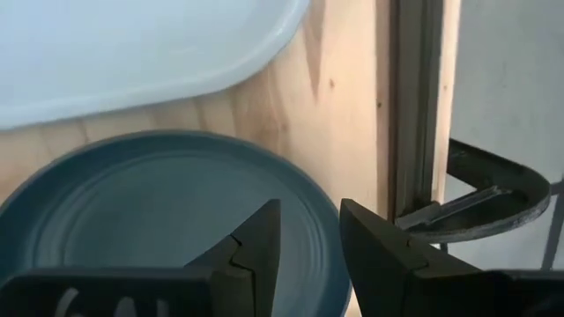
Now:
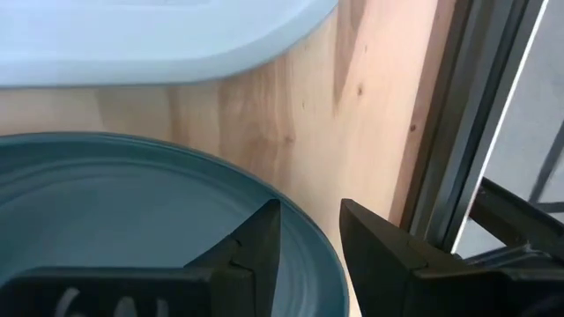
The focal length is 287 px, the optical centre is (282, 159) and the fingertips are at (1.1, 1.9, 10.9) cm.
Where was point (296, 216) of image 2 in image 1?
[304, 182]
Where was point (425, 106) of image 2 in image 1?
[385, 88]
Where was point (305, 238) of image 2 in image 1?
[311, 201]
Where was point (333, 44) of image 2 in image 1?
[305, 53]
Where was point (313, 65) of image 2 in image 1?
[293, 69]
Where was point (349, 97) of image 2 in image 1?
[324, 90]
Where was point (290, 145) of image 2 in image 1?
[287, 130]
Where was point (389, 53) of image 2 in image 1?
[347, 54]
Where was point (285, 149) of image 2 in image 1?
[284, 133]
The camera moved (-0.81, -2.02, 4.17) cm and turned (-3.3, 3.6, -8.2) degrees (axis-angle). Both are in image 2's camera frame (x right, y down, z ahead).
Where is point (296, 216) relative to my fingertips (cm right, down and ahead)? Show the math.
Same point in image 1: (304, 182)
Lens distortion: small
Without the rotation = (304, 182) rotated by (3.3, -3.6, 8.2) degrees = (284, 167)
Parallax in y = 167 - 216 = -49 px
Pixels from centre = 167 - 159 = 8 px
Depth = (focal length · move down - pixels from centre · move ahead) / parallax = (287 · (-2.02) - 8 · 4.17) / (-49) = (-579.74 - 33.36) / (-49) = -613.1 / (-49) = 12.5 cm
Right of the camera = (x - centre x) · depth / focal length = (296 - 282) · 12.5 / 287 = 0.6 cm
Down from the camera = (y - centre y) · depth / focal length = (216 - 159) · 12.5 / 287 = 2.5 cm
From the fingertips = (right, down, depth) - fingertips = (0.6, 2.5, 12.5) - (1.1, 1.9, 10.9) = (-0.5, 0.6, 1.6) cm
Would the fingertips close on that exact spot? maybe
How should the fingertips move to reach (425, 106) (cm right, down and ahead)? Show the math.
Same point in image 1: (385, 88)
Lens distortion: small
Without the rotation = (385, 88) rotated by (3.3, -3.6, 8.2) degrees = (377, 86)
Parallax in x = 377 - 425 = -48 px
Pixels from centre = 377 - 282 = 95 px
Depth = (focal length · move right - pixels from centre · move ahead) / parallax = (287 · (-0.81) - 95 · 4.17) / (-48) = (-232.47 - 396.15) / (-48) = -628.62 / (-48) = 13.1 cm
Right of the camera = (x - centre x) · depth / focal length = (425 - 282) · 13.1 / 287 = 6.5 cm
Down from the camera = (y - centre y) · depth / focal length = (106 - 159) · 13.1 / 287 = -2.4 cm
From the fingertips = (right, down, depth) - fingertips = (6.5, -2.4, 13.1) - (1.1, 1.9, 10.9) = (5.4, -4.3, 2.2) cm
Would the fingertips close on that exact spot? no
